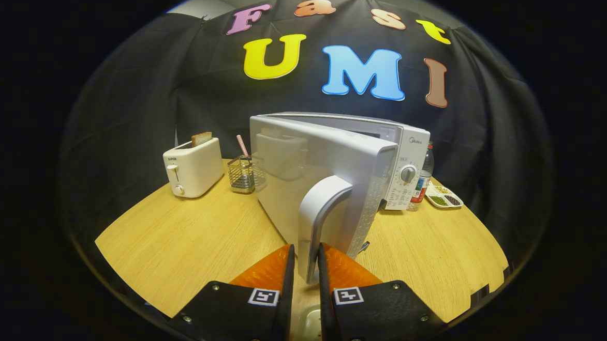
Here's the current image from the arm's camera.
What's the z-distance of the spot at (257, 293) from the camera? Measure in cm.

Roughly 6.0cm from the viewpoint.

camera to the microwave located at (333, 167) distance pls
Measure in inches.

Estimated at 5.2in.

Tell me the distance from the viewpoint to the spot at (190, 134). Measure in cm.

That's 77.6cm.

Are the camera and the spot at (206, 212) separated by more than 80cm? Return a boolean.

false

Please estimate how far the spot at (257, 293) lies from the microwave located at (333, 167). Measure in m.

roughly 0.113m

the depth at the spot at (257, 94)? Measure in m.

Approximately 0.683m.

